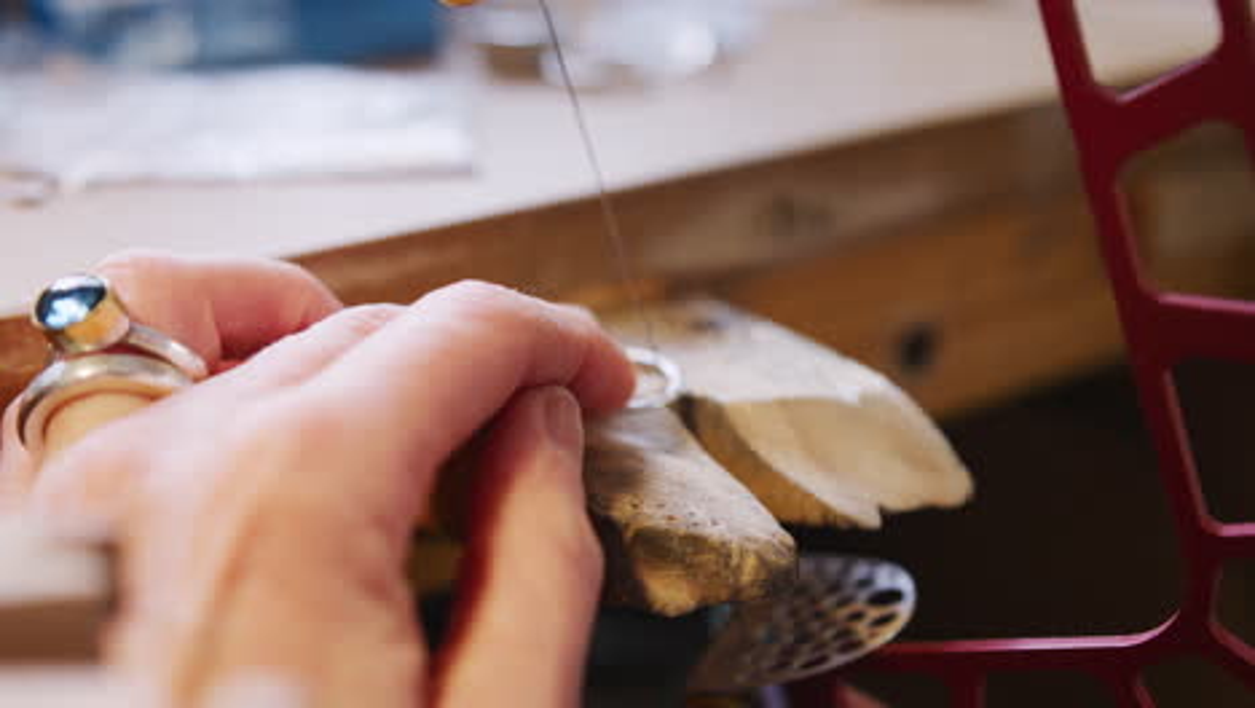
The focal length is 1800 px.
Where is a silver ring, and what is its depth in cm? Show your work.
Position in the image: (103, 325)
Opposite edges: (38, 299), (207, 371)
Span in pixels = sqrt((207 - 38)^2 + (371 - 299)^2) = 184 px
Real span: about 2.4 cm
Depth = focal length * real span / span in pixels = 1800 * 2.4 / 184 = 23.5 cm
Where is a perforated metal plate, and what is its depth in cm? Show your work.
Position in the image: (808, 626)
Opposite edges: (690, 679), (910, 577)
Span in pixels = sqrt((910 - 690)^2 + (679 - 577)^2) = 242 px
Real span: about 4.2 cm
Depth = focal length * real span / span in pixels = 1800 * 4.2 / 242 = 31.2 cm
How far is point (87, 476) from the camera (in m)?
0.22
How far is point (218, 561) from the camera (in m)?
0.20
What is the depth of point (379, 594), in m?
0.21
